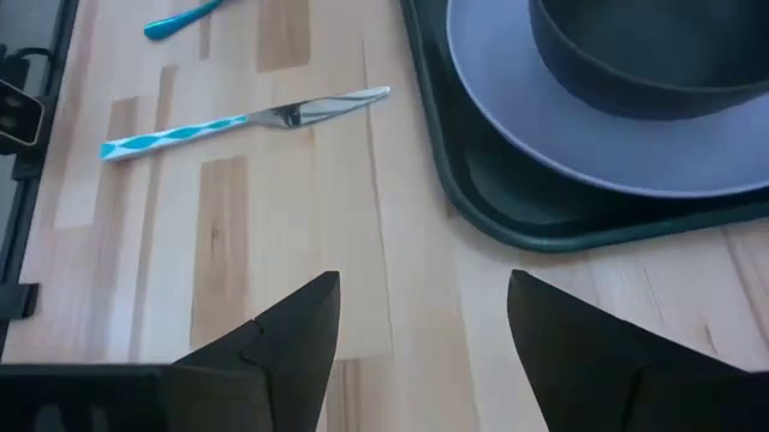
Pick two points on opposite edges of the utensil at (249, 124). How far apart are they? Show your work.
Real span ≈ 22.0 cm
Opposite edges: (102, 154), (382, 98)
Span in the image = sqrt((382 - 102)^2 + (154 - 98)^2) = 286 px
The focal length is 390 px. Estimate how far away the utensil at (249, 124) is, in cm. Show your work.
Distance = focal length * real span / span in the image = 390 * 22.0 / 286 = 30.0 cm
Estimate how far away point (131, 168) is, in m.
0.30
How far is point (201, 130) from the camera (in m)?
0.30
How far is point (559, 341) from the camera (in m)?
0.08
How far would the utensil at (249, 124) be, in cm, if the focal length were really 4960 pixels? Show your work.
Distance = focal length * real span / span in the image = 4960 * 22.0 / 286 = 381.5 cm
